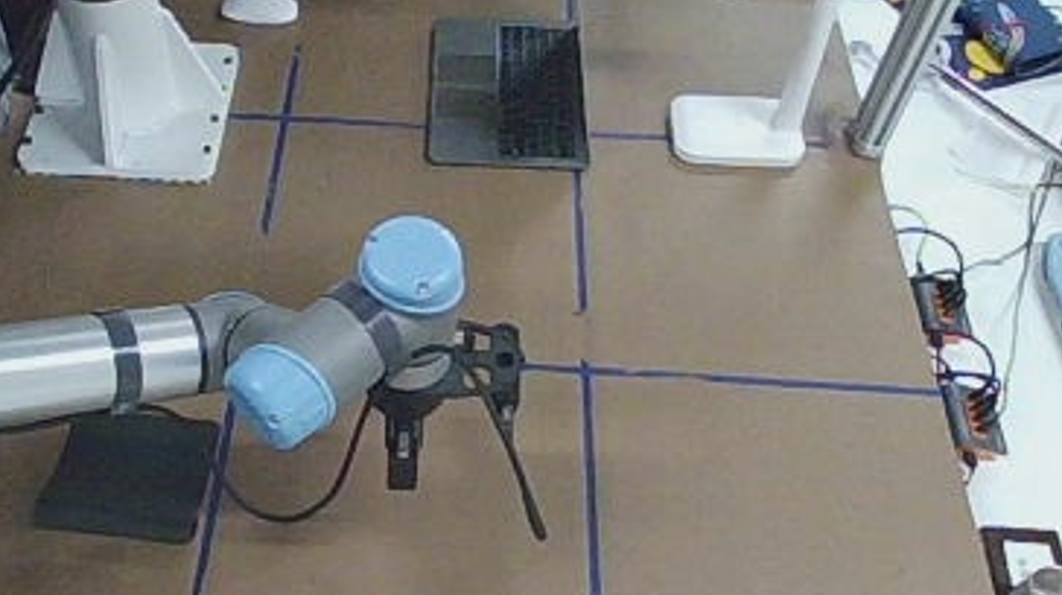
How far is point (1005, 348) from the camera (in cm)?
136.7
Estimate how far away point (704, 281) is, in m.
1.313
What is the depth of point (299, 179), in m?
1.411
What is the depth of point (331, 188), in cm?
140.4
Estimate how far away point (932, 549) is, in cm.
110.8
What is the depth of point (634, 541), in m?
1.115
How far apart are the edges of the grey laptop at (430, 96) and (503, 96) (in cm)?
10.1
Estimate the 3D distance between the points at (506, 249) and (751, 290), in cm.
30.0
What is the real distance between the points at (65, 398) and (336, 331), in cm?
21.3
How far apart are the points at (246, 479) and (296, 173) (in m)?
0.464
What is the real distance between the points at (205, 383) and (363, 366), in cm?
15.6
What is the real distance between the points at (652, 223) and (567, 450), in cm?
36.7
